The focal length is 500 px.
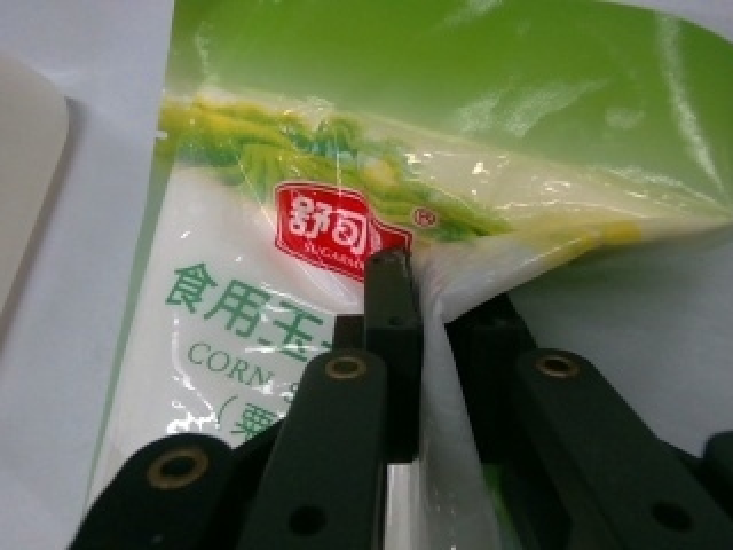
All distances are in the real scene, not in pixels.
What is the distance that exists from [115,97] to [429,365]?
184 millimetres

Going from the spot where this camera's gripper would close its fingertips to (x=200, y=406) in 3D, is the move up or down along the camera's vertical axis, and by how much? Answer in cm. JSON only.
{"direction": "down", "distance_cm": 2.7}

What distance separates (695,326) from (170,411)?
0.132m

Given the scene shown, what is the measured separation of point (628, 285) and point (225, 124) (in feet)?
0.410

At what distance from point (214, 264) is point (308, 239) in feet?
0.113

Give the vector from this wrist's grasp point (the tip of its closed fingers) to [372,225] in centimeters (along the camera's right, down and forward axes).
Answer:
(-1.3, -2.0, 0.7)

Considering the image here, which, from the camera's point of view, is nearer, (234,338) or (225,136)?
(234,338)

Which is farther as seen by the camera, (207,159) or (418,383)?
(207,159)

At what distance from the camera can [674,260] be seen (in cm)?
8.6

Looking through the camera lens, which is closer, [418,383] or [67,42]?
[418,383]

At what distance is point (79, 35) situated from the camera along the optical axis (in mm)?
224

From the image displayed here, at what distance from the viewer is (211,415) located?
13.3 cm

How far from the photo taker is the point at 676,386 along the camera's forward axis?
95mm

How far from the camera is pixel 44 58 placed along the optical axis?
233 millimetres

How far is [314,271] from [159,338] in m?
0.056

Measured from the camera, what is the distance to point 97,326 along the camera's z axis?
0.177 metres

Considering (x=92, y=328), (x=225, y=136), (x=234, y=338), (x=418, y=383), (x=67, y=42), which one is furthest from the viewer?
(x=67, y=42)

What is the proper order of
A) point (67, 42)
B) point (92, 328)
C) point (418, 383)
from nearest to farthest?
point (418, 383)
point (92, 328)
point (67, 42)

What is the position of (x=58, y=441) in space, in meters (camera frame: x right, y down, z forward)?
(-0.105, 0.057, 0.173)

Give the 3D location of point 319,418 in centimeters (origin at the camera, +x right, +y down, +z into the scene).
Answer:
(-0.6, 1.8, 6.3)

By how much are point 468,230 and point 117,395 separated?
5.03 inches

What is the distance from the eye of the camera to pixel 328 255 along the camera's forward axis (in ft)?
0.414

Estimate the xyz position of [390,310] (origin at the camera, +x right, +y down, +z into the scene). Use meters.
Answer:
(0.004, 0.006, 0.083)

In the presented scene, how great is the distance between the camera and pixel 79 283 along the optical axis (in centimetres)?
18.7

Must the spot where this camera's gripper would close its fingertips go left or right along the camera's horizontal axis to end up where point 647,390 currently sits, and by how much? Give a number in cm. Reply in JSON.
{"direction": "right", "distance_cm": 4.2}

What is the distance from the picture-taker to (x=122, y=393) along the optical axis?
15.9 centimetres

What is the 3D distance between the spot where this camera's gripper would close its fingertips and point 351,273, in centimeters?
2.2
